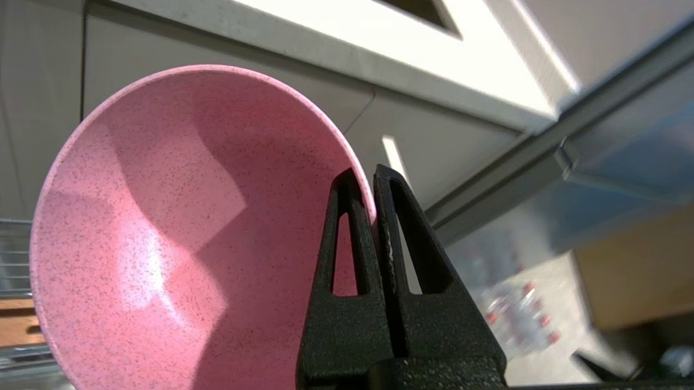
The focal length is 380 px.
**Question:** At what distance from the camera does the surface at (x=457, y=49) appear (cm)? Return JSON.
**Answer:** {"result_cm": 56.9}

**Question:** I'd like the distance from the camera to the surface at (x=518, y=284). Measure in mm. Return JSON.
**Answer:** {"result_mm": 1320}

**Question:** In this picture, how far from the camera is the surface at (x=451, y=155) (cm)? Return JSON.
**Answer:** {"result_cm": 71.7}

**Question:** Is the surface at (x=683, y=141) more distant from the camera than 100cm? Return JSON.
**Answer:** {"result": false}

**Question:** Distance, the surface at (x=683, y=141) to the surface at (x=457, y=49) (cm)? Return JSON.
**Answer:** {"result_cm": 44.8}

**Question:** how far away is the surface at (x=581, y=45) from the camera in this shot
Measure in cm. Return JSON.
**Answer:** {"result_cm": 59.1}

